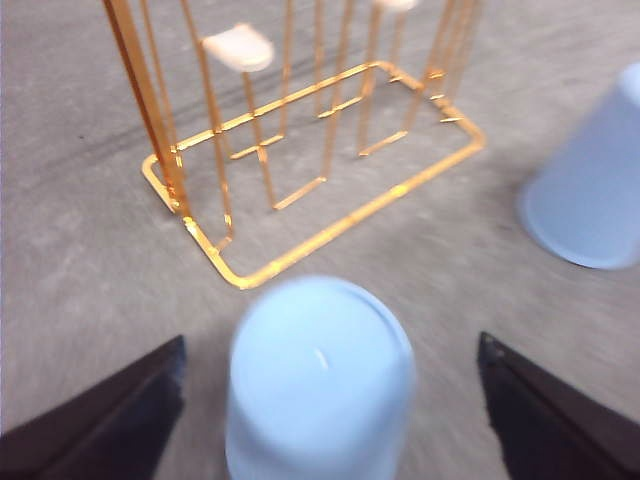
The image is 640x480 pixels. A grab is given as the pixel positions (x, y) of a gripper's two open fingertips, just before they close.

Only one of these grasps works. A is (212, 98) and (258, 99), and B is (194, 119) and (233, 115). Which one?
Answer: B

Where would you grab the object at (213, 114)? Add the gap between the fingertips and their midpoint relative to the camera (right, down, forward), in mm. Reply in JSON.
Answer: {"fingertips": [[196, 123], [233, 118]], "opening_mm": 28, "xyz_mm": [-91, -92, 352]}

